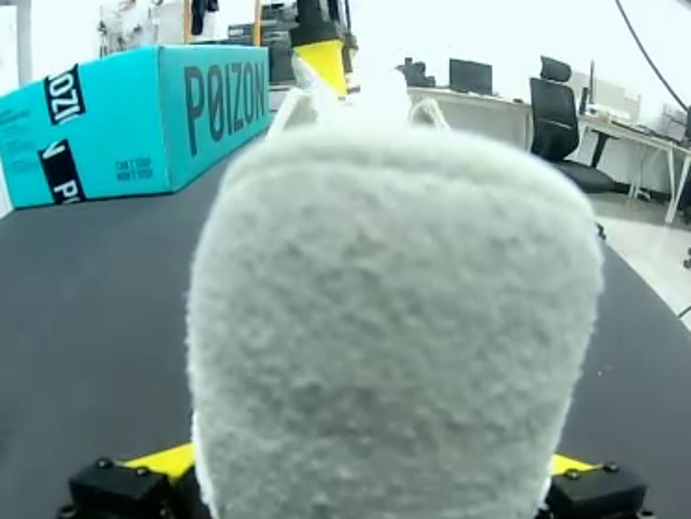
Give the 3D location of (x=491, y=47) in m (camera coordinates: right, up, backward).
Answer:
(1.137, 1.736, -2.658)

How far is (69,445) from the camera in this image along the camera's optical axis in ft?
0.386

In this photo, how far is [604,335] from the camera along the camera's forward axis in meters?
0.189

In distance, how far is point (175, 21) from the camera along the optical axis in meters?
2.516

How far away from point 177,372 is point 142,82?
0.303 m

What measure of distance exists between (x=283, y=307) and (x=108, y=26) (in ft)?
12.747

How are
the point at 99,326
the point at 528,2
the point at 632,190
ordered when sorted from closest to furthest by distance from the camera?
the point at 99,326 → the point at 528,2 → the point at 632,190

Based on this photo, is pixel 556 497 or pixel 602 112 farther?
pixel 602 112

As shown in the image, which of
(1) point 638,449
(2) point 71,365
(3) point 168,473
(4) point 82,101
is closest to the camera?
(3) point 168,473

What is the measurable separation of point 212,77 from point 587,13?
3573 mm

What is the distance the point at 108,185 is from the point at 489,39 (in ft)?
10.322

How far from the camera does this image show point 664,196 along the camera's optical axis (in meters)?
3.010

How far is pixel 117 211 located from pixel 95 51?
3607mm

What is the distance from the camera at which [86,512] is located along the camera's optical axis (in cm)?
5.3

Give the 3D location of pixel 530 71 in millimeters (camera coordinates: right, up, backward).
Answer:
(1492, 1600, -2714)

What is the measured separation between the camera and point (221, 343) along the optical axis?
50 millimetres

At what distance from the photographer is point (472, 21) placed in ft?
8.451

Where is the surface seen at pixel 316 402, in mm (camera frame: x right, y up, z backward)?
(-4, -18, -47)

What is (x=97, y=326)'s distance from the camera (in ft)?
0.614

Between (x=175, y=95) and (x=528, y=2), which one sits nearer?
(x=175, y=95)

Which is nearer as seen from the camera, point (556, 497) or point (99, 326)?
point (556, 497)

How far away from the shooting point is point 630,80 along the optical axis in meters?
2.628

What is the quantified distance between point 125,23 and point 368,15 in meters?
2.068
